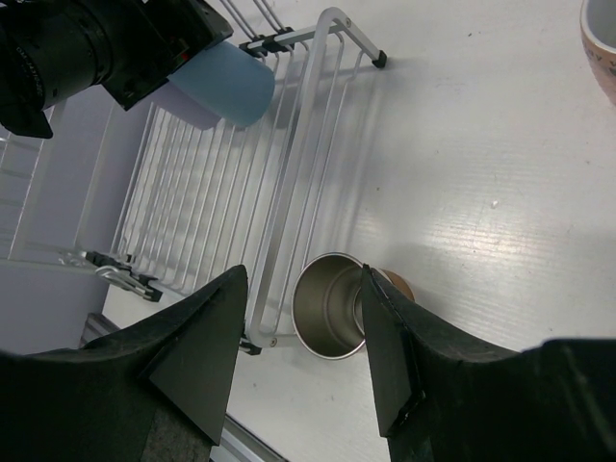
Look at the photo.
1. distance gripper fingertips→the salmon-pink mug in inches? Digits only.
9
2. Are my fingertips within 20 inches of the light blue cup @ (229, 82)? Reply YES or NO.
YES
